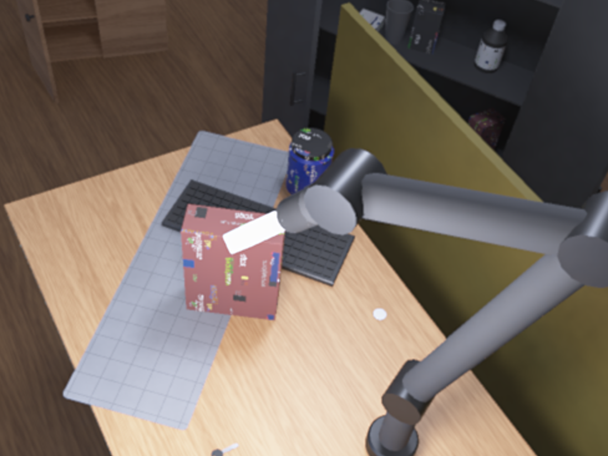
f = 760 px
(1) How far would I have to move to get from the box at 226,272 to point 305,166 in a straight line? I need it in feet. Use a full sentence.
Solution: Between the box at 226,272 and point 305,166, the distance is 1.0 ft.
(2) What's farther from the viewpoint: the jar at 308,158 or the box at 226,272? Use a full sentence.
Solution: For the jar at 308,158 versus the box at 226,272, the deeper object is the jar.
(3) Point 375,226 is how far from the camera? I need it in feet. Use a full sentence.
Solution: The estimated depth of point 375,226 from the camera is 5.8 ft.
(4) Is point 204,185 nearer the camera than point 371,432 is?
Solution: No
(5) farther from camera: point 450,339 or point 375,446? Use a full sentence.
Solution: Looking at point 450,339 and point 375,446, the one further back is point 375,446.
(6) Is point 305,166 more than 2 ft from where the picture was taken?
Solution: Yes
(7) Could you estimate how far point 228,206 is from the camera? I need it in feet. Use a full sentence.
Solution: The picture puts point 228,206 at a depth of 5.0 ft.
